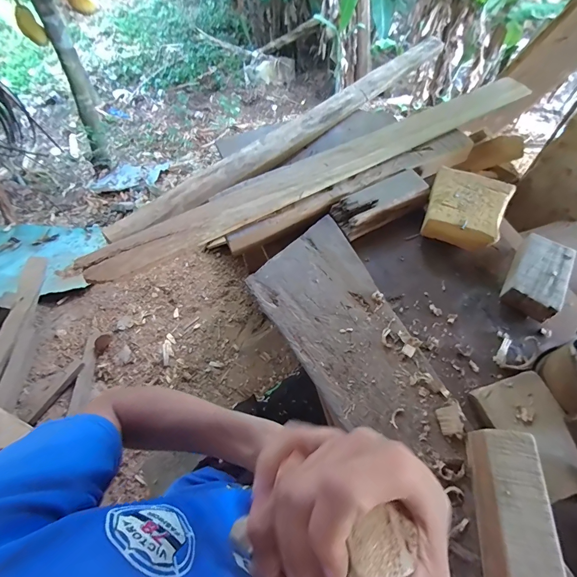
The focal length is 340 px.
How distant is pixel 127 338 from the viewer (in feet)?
4.283

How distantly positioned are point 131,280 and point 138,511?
1468mm

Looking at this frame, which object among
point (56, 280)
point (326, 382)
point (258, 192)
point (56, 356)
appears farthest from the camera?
point (56, 280)

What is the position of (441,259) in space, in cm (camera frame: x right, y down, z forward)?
(23.0, -4.4, 50.5)

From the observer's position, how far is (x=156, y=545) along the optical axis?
0.702 ft

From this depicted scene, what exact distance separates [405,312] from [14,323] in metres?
1.168

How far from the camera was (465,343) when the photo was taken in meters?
0.441

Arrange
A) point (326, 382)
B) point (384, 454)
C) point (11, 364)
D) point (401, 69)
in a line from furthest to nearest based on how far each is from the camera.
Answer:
point (11, 364) > point (401, 69) > point (326, 382) > point (384, 454)

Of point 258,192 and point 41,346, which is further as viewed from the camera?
point 41,346

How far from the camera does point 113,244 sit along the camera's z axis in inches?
18.88

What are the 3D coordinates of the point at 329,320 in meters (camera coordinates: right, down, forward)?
(0.053, 0.042, 0.437)

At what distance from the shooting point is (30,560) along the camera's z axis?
0.539 ft

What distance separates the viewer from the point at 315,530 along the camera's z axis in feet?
0.438

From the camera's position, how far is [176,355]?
125.2cm

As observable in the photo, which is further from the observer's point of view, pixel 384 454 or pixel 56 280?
pixel 56 280

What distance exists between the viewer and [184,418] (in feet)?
0.952

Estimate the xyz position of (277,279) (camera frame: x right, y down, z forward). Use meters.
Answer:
(-0.016, -0.012, 0.470)

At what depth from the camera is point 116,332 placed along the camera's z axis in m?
1.323

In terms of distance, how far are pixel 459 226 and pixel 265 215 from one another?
284 mm

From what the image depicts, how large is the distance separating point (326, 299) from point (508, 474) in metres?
0.259

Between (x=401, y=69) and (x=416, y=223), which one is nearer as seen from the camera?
(x=416, y=223)

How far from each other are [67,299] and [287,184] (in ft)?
4.627

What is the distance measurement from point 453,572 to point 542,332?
0.999 ft
